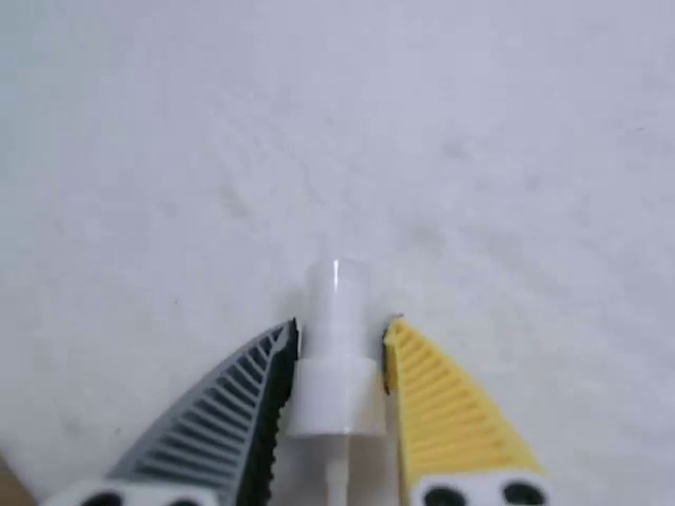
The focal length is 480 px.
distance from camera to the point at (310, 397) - 11.6cm
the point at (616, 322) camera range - 14.3cm
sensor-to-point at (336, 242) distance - 16.2cm
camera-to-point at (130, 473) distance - 8.1cm
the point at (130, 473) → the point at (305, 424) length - 4.3cm
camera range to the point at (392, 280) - 15.5cm
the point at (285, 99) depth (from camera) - 17.8cm
